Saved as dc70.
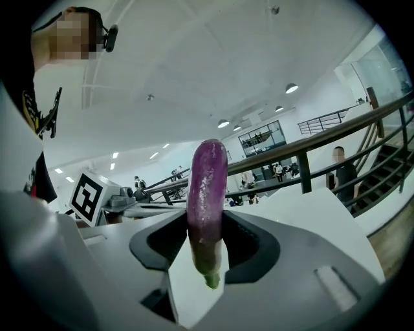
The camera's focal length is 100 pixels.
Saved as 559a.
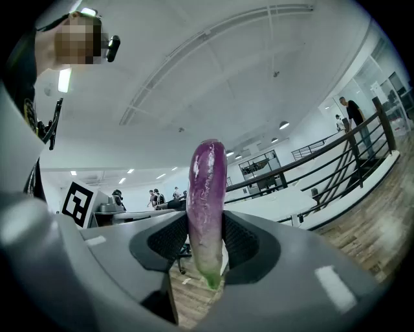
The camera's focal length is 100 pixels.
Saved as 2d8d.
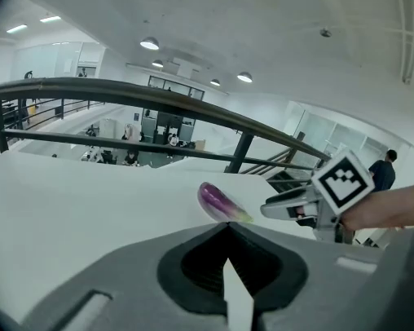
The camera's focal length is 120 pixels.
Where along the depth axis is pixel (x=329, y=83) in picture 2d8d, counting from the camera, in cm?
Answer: 193 cm
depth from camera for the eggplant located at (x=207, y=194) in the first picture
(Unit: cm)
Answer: 10 cm
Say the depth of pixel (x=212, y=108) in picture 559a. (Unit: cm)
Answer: 336 cm
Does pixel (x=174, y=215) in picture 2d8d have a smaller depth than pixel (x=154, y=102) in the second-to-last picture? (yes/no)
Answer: yes
